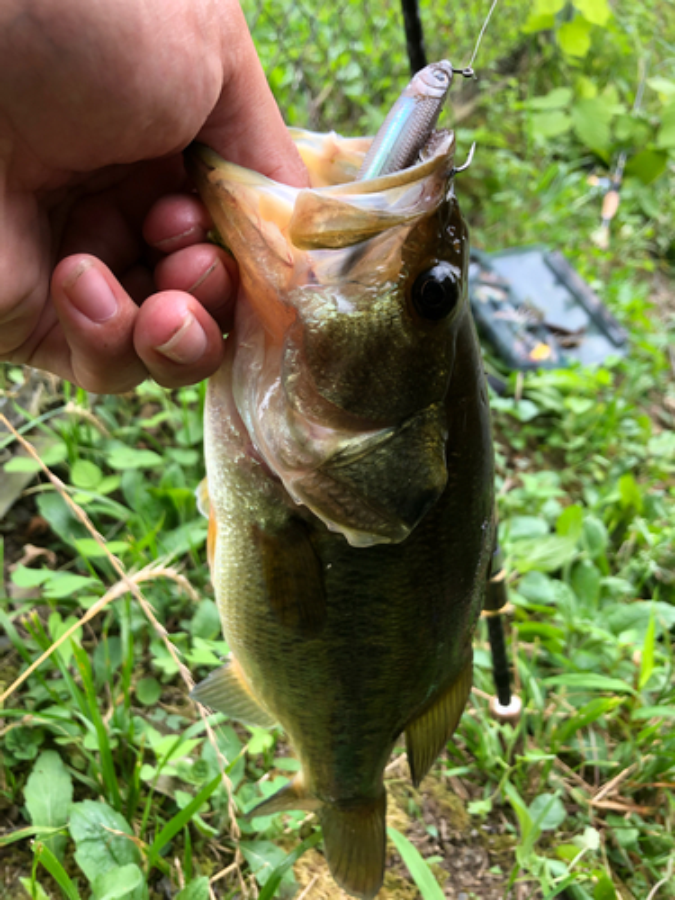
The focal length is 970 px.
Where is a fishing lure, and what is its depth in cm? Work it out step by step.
Pixel: (411, 121)
Endpoints: (362, 180), (450, 63)
Apparent size = sqrt((450 - 362)**2 + (180 - 63)**2) = 146 px
Physical size ~ 4.6 cm
Depth = focal length * physical size / apparent size = 970 * 4.6 / 146 = 30.6 cm
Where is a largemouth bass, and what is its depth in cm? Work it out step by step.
Pixel: (344, 477)
Endpoints: (339, 137), (355, 893)
Apparent size = sqrt((355 - 339)**2 + (893 - 137)**2) = 756 px
Physical size ~ 25.9 cm
Depth = focal length * physical size / apparent size = 970 * 25.9 / 756 = 33.2 cm
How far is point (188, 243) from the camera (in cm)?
33.5
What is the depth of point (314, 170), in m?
0.358
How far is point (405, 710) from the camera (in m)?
0.374
